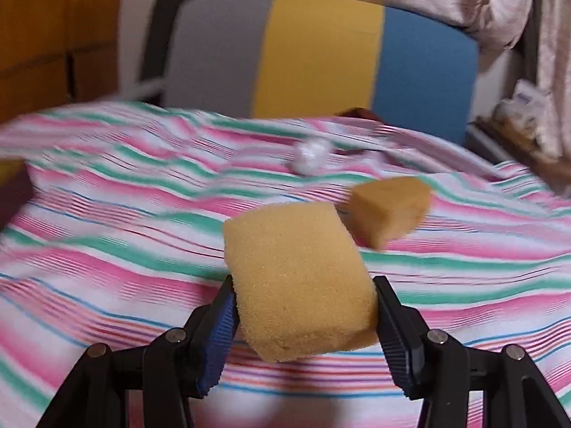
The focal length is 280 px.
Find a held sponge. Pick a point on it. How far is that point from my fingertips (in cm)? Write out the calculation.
Where the fingertips would meet: pixel (306, 283), depth ~ 12.9 cm
Held sponge: pixel (296, 280), depth ~ 10.8 cm
Ahead = object depth - fingertip depth = 10.8 - 12.9 = -2.1 cm
Right of the fingertips ~ -0.4 cm
Down from the fingertips ~ -0.7 cm
Total distance = sqrt(ahead**2 + right**2 + down**2) = sqrt((-2.1)**2 + (-0.4)**2 + (-0.7)**2) = 2.2 cm
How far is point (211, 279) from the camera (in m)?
0.190
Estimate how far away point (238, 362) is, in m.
0.142
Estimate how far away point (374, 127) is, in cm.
45.9
